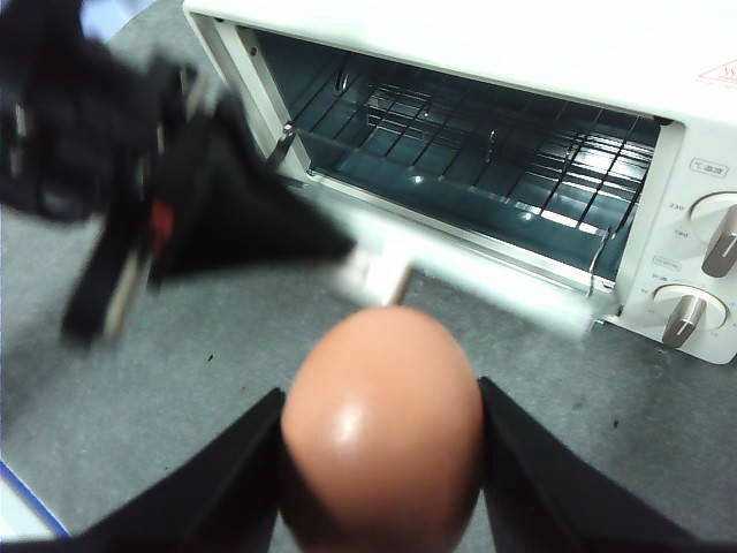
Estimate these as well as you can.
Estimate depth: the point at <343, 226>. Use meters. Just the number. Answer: 0.230
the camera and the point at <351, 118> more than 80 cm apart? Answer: no
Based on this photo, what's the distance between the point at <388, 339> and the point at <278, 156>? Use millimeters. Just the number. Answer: 350
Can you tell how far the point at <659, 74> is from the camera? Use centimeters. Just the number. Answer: 20.8
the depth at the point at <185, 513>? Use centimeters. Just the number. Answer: 7.2
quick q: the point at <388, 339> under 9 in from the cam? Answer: yes
